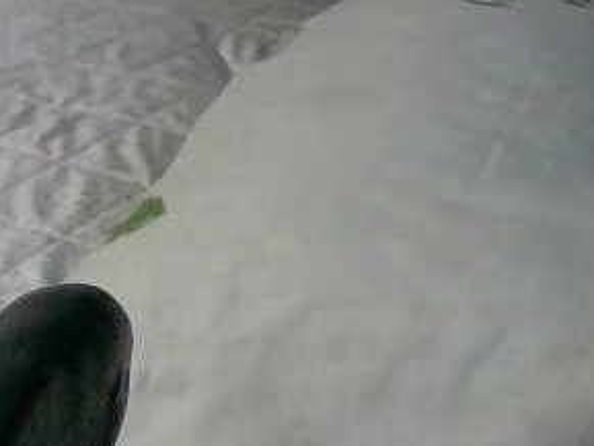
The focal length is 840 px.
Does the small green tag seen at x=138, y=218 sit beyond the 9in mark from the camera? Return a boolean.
True
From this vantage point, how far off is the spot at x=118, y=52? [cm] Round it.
About 96cm.
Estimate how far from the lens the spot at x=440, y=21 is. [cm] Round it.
About 49cm.
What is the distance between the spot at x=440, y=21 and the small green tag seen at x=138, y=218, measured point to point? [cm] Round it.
About 21cm.
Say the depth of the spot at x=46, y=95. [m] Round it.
About 0.87m.
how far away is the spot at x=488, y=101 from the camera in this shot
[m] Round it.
About 0.40m.
